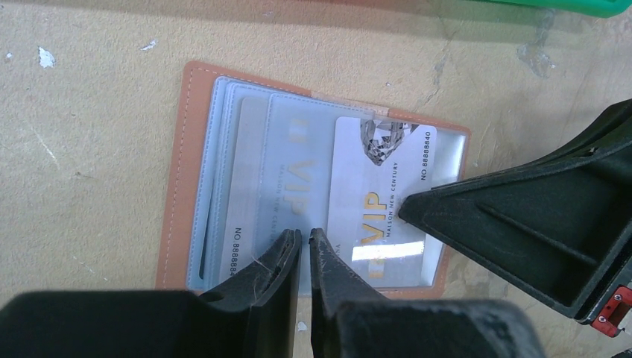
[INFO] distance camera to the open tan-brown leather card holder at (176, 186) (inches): 6
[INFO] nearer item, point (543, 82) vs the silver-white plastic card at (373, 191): silver-white plastic card at (373, 191)
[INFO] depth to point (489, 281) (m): 0.22
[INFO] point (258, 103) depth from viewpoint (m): 0.15
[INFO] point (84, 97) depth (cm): 13
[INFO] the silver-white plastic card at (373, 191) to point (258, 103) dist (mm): 73
